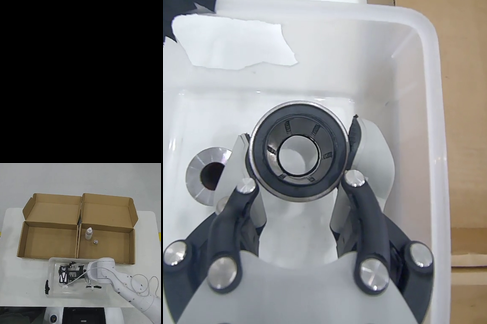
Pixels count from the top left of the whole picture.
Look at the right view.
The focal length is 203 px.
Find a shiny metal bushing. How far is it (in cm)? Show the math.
Position in the image: (206, 174)
Endpoints: (195, 199), (214, 147)
Size in pixels = √((214 - 195)² + (199 - 147)²) = 55 px
Actual size ≈ 3.5 cm
Distance = focal length × actual size / size in pixels = 203 × 3.5 / 55 = 12.9 cm
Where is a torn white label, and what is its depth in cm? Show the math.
Position in the image: (235, 45)
Endpoints: (176, 38), (290, 47)
Size in pixels = √((290 - 176)² + (47 - 38)²) = 114 px
Actual size ≈ 7.2 cm
Distance = focal length × actual size / size in pixels = 203 × 7.2 / 114 = 12.8 cm
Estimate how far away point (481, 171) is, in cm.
18.7
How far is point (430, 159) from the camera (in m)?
0.093
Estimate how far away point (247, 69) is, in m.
0.159
